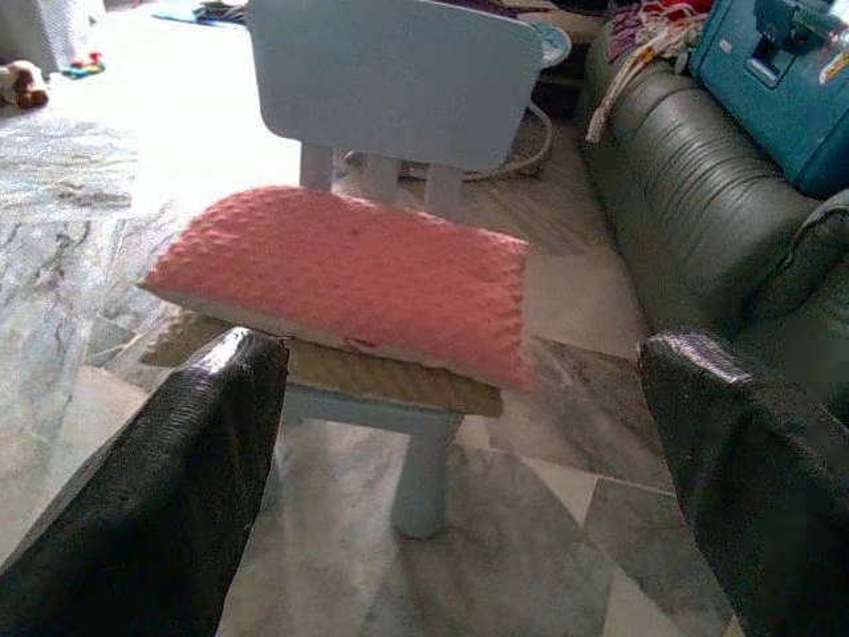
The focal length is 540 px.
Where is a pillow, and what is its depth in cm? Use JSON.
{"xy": [350, 271], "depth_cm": 60.3}
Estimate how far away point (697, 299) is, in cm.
94.7
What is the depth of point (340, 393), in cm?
61.4
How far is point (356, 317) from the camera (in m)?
0.57
